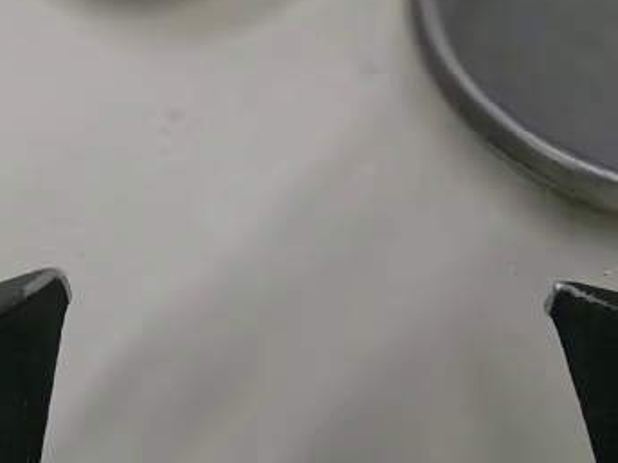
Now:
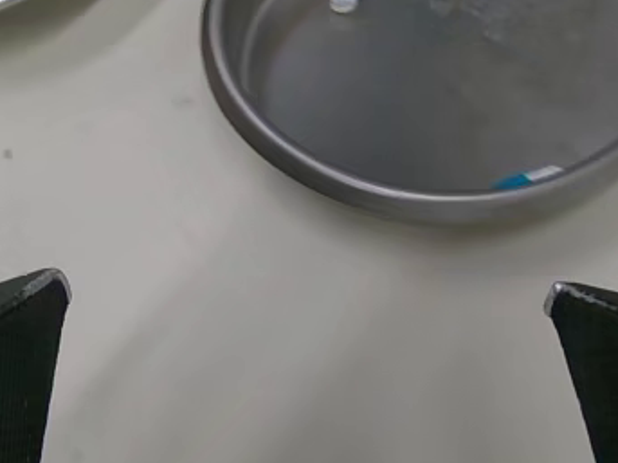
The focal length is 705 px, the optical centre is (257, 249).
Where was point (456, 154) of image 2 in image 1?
out of view
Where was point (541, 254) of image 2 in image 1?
out of view
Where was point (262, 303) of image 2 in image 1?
[452, 300]
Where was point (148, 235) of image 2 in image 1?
[322, 212]
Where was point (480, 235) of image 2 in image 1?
out of view
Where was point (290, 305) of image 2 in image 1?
[486, 305]
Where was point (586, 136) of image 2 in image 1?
out of view
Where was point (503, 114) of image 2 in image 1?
out of view
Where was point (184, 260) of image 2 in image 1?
[363, 243]
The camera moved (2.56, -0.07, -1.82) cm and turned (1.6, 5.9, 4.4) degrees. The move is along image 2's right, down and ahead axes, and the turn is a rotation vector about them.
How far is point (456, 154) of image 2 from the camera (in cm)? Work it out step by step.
Match in image 1: out of view, so can't triangulate
Estimated depth ≈ 17.7 cm
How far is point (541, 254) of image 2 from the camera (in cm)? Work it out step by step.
Match in image 1: out of view, so can't triangulate
Estimated depth ≈ 16.5 cm
